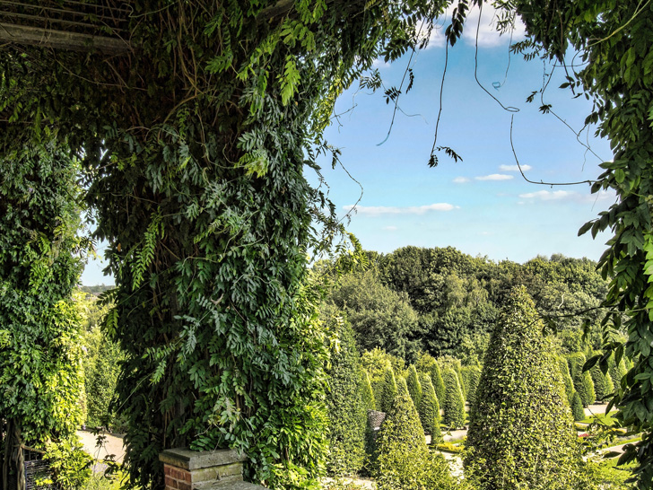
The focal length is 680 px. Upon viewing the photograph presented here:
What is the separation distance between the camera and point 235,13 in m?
3.58

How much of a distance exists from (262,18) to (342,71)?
1.83ft

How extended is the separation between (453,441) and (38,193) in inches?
553

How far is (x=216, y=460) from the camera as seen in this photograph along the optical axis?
3783 millimetres

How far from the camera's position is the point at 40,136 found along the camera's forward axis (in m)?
4.82

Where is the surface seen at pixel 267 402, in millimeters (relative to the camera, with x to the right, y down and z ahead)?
(-349, 937, 4026)

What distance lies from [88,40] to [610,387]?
1876cm

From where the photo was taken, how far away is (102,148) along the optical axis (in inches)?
177

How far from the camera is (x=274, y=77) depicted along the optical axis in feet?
12.6

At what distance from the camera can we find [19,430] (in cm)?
775

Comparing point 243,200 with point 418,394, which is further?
point 418,394

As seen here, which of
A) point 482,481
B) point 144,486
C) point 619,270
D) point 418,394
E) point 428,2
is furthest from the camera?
point 418,394

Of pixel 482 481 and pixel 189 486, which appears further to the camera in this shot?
pixel 482 481

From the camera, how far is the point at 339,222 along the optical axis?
423cm

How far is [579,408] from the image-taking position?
1869cm

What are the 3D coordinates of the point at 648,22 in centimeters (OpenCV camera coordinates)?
(96, -66, 199)

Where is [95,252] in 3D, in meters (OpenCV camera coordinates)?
(-1.55, 0.05, 4.54)

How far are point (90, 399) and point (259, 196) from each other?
14.5 metres

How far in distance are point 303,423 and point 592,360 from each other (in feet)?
7.35

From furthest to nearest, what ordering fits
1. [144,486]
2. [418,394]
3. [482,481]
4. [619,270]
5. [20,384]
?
[418,394] > [482,481] > [20,384] > [144,486] > [619,270]

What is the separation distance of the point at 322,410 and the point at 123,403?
50.1 inches

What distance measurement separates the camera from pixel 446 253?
35.8 m
